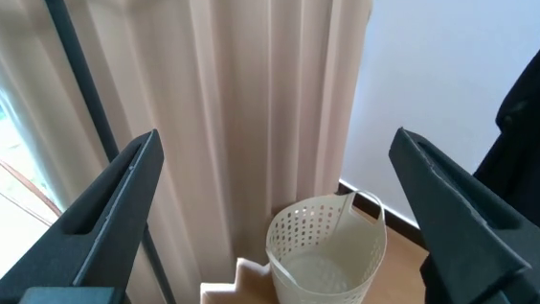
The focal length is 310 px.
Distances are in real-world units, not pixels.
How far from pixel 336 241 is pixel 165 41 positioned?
40.29 inches

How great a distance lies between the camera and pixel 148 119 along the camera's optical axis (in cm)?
81.3

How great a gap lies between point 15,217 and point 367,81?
136.1 centimetres

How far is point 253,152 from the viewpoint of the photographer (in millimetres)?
1064

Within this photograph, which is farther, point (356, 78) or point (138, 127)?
point (356, 78)

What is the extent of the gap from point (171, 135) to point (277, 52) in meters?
0.404

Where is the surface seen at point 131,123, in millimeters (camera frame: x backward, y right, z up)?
(-776, -349, 73)

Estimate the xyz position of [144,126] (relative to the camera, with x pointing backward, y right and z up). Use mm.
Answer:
(-809, -330, 68)

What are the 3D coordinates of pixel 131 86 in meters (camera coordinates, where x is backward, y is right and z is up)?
(-0.746, -0.335, 0.159)

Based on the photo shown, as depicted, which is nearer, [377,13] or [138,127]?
[138,127]

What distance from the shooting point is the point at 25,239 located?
91.7cm

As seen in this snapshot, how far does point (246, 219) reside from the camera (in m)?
1.209

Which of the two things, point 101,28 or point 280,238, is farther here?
point 280,238

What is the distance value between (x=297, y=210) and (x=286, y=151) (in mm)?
270

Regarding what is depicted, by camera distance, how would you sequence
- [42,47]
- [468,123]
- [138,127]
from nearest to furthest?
[42,47] → [138,127] → [468,123]

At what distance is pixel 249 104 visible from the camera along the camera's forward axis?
0.972m

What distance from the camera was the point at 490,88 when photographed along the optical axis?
3.414ft

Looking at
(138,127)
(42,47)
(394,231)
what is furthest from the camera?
(394,231)

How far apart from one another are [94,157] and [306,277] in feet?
3.108

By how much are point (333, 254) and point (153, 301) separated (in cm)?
74.0

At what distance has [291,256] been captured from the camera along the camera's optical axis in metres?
1.338

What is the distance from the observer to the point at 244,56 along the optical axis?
2.909 ft

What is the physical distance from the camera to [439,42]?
1.110 m
